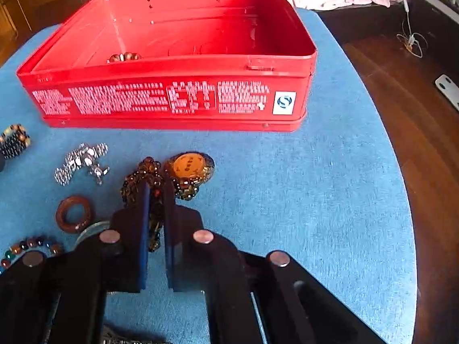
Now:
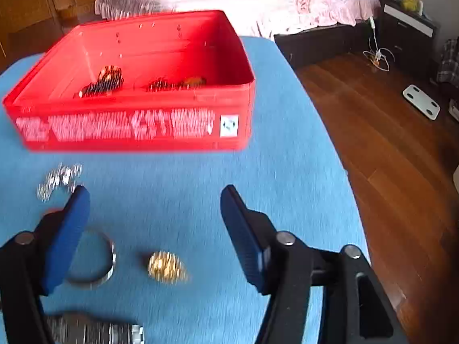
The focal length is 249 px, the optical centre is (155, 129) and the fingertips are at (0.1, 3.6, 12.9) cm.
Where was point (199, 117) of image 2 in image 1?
[250, 90]
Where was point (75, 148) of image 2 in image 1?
[101, 123]
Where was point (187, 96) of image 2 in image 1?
[238, 65]
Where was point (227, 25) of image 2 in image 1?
out of view
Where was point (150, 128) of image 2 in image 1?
[191, 102]
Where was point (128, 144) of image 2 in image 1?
[164, 119]
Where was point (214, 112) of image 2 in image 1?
[268, 86]
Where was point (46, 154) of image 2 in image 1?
[68, 130]
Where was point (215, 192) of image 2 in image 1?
[266, 182]
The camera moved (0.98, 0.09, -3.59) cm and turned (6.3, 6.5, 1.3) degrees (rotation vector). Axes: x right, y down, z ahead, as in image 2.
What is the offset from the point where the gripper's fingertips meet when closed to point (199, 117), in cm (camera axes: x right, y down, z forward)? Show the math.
Match in image 1: (250, 90)
Lens distortion: too large to triangulate
Depth by eye ≈ 20.2 cm
Right of the camera = (x − centre x) × depth ÷ focal length = (199 − 155) × 20.2 ÷ 249 = 3.6 cm
Down from the camera = (y − centre y) × depth ÷ focal length = (117 − 129) × 20.2 ÷ 249 = -1.0 cm
From the fingertips = (right, down, depth) − fingertips = (3.6, -1.0, 20.2) − (0.1, 3.6, 12.9) = (3.5, -4.6, 7.3) cm
If I closed now, would that point be between the fingertips? no
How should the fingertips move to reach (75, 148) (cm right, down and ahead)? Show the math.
Match in image 1: (101, 123)
Lens distortion: small
Without the rotation = (101, 123) rotated by (-6.3, -6.5, -1.3) degrees = (70, 152)
Disparity in x = 70 − 75 = -5 px, too small to triangulate
Depth by eye ≈ 24.7 cm
Right of the camera ≈ -8.3 cm
Down from the camera ≈ 2.0 cm
From the fingertips = (right, down, depth) − fingertips = (-8.3, 2.0, 24.7) − (0.1, 3.6, 12.9) = (-8.4, -1.6, 11.8) cm
If I closed now, would that point be between the fingertips? no
